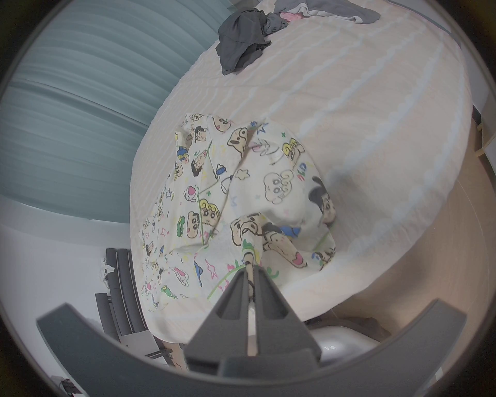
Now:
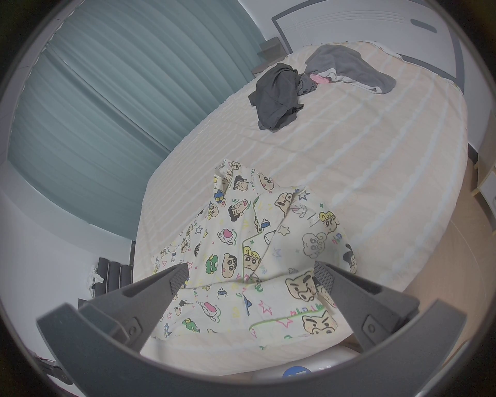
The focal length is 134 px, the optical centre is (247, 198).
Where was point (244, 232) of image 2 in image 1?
[203, 184]
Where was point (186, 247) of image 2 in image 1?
[161, 215]
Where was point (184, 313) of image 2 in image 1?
[163, 281]
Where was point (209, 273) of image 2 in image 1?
[180, 236]
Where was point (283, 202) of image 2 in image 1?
[236, 140]
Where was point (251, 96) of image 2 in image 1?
[217, 47]
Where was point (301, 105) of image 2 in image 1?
[268, 42]
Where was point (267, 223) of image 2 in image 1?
[223, 169]
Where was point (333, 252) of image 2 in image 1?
[300, 193]
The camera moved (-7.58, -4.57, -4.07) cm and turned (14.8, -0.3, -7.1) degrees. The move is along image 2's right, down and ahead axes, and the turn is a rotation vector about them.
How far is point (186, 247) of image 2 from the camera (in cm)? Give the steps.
In image 1: (161, 215)
Lens distortion: too large to triangulate
Depth by eye ≈ 37.8 cm
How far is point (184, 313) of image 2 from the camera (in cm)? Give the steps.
In image 1: (163, 281)
Lens distortion: too large to triangulate
Depth by eye ≈ 24.5 cm
